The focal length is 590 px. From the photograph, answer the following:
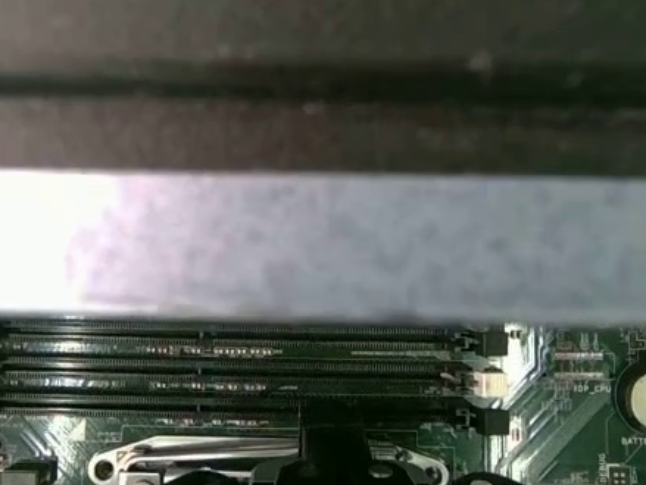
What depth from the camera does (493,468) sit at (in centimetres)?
17.5

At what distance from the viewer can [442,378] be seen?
6.77 inches

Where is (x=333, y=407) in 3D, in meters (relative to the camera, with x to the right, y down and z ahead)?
(0.003, 0.046, 0.167)

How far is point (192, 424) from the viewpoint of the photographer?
17.0cm

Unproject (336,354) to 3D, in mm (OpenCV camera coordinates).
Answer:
(4, 32, 172)

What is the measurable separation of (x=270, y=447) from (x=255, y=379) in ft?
0.063

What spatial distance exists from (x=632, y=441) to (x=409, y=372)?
69 millimetres

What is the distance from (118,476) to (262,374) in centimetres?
5.0

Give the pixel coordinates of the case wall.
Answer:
[299, 38]

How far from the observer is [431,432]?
0.572ft

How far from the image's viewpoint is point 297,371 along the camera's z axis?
17.1 cm

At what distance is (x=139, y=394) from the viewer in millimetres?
169

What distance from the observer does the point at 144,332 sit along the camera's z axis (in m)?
0.170

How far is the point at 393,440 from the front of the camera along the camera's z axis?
17.3cm

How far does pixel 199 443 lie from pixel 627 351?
0.129 m
